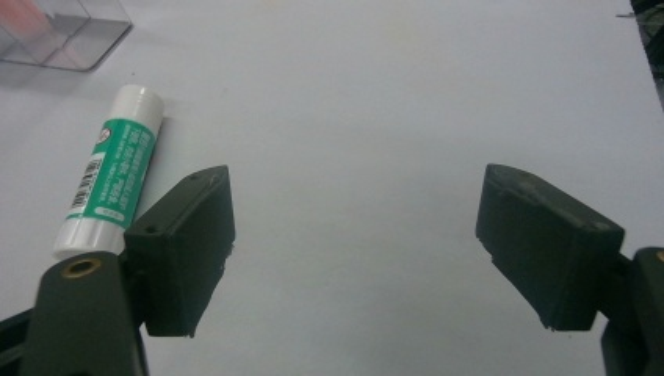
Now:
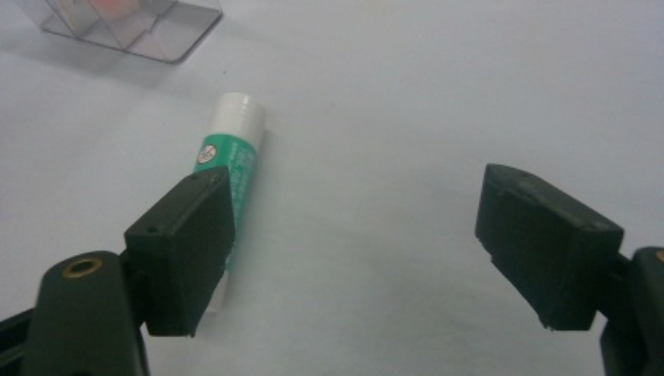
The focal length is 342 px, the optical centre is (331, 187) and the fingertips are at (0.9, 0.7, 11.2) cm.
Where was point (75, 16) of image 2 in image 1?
out of view
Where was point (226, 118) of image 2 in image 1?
[123, 106]
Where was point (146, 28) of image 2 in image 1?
[59, 45]
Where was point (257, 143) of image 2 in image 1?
[154, 126]
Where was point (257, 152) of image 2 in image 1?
[154, 134]
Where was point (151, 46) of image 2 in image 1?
[65, 59]
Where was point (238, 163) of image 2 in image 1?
[131, 141]
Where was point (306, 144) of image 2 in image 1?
[201, 125]
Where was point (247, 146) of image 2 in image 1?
[141, 127]
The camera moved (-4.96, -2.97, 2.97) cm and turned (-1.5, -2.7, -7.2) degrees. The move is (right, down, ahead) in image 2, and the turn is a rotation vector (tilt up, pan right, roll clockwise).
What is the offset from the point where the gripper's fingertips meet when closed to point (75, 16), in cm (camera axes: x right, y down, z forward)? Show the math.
Same point in image 1: out of view, so can't triangulate
Depth: about 21.3 cm
Right of the camera: about -16.1 cm
Down from the camera: about -10.8 cm
Offset = (right, down, depth) - fingertips = (-16.1, -10.8, 21.3) - (0.9, 0.7, 11.2) = (-17.0, -11.5, 10.1) cm
Is that point where the fingertips would close? no
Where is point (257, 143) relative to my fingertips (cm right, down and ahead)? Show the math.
Same point in image 1: (154, 126)
Lens distortion: small
Corrected for the turn = (154, 126) rotated by (1.5, 2.7, 7.2) degrees = (182, 98)
Shift in x = 182 - 257 = -75 px
Pixels from centre = 182 - 331 = -149 px
Depth = (focal length * move right - pixels from centre * move ahead) / shift = (342 * (-4.96) - (-149) * 2.97) / (-75) = (-1696.32 - (-442.53)) / (-75) = -1253.79 / (-75) = 16.7 cm
Right of the camera = (x - centre x) * depth / focal length = (257 - 331) * 16.7 / 342 = -3.6 cm
Down from the camera = (y - centre y) * depth / focal length = (143 - 187) * 16.7 / 342 = -2.1 cm
Offset = (right, down, depth) - fingertips = (-3.6, -2.1, 16.7) - (0.9, 0.7, 11.2) = (-4.5, -2.8, 5.5) cm
Is that point where the fingertips would close? no
